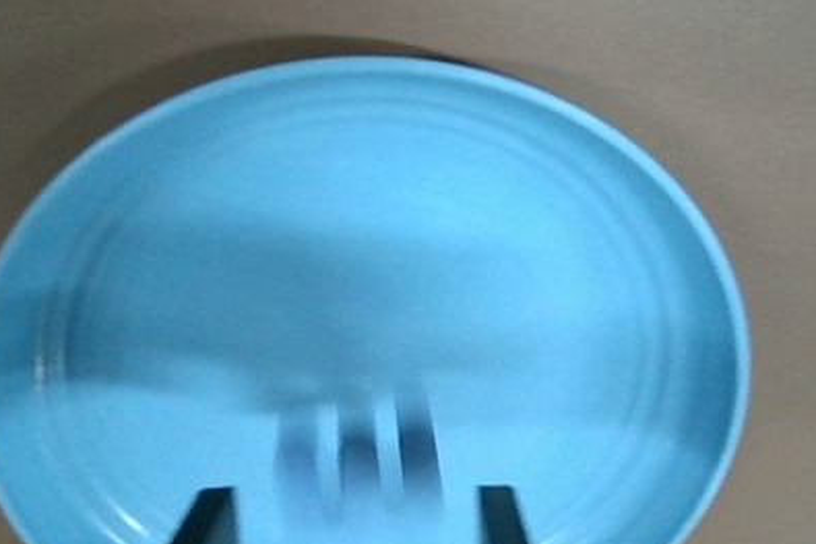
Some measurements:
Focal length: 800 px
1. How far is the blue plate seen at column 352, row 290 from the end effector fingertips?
~6.2 cm.
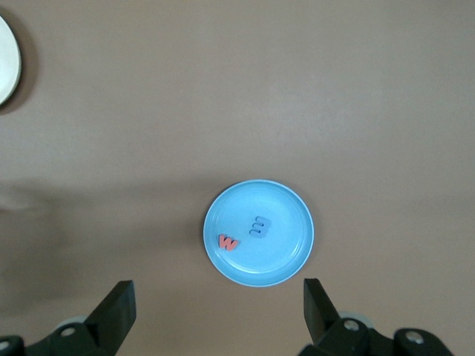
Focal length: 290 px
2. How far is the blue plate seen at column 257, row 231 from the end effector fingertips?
~37.0 cm.
